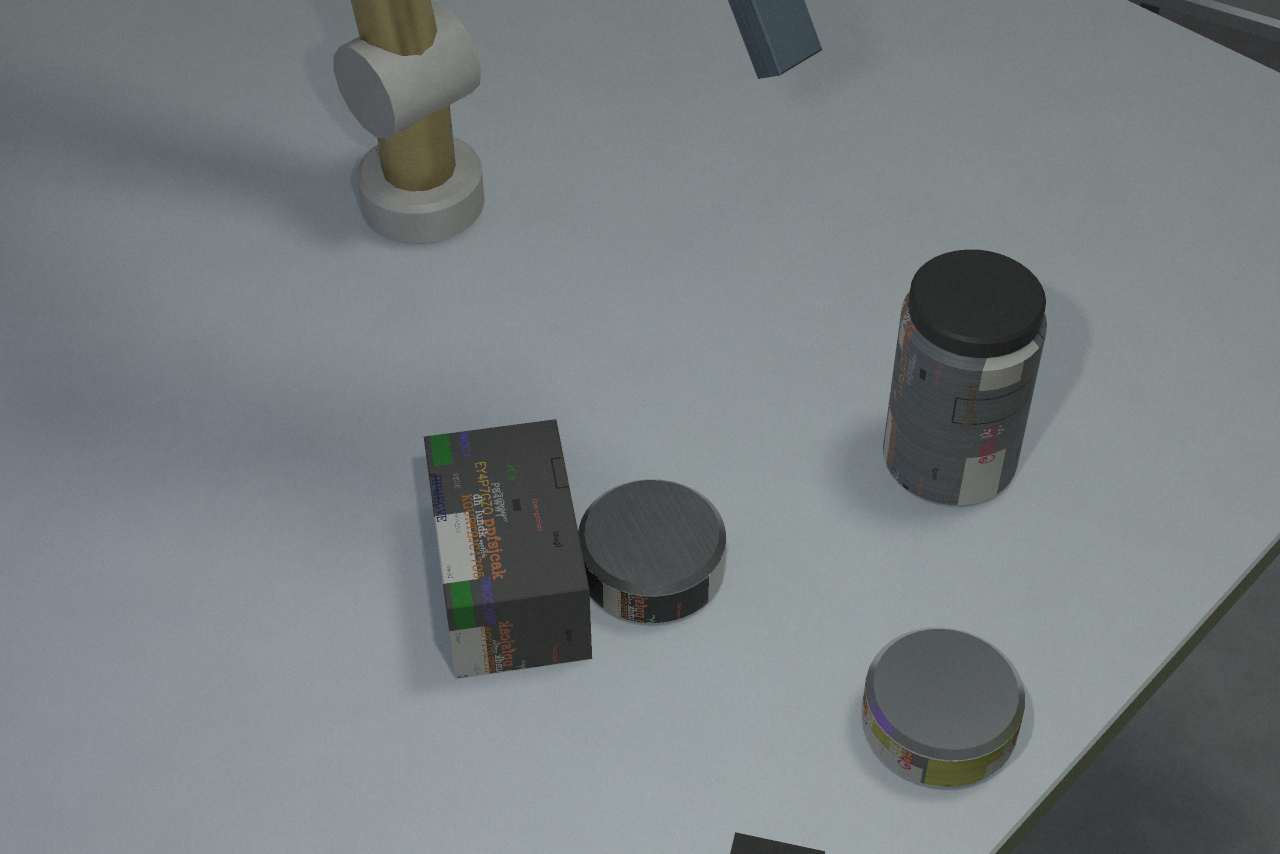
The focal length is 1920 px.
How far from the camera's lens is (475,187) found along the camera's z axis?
4.263ft

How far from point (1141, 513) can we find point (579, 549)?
13.69 inches

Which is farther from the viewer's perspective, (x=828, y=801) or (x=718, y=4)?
(x=718, y=4)

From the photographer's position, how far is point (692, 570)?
1.076m

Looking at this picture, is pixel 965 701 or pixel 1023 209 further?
pixel 1023 209

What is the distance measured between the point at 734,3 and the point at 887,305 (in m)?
0.380

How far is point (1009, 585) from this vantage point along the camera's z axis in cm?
111.1

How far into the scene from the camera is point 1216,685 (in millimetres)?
2129

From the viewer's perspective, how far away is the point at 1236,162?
1.360 m

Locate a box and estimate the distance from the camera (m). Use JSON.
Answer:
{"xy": [508, 549], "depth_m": 1.047}

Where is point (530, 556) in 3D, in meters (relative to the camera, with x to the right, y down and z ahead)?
(-0.060, 0.070, 1.044)

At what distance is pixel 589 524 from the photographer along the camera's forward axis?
109.8cm

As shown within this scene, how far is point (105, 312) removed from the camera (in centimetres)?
126.5

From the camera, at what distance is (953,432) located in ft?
3.600

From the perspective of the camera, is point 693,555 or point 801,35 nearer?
point 801,35

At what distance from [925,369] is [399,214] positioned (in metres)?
0.399

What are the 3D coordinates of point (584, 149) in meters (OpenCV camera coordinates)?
(-0.040, -0.199, 1.373)

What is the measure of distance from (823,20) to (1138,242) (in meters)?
0.320
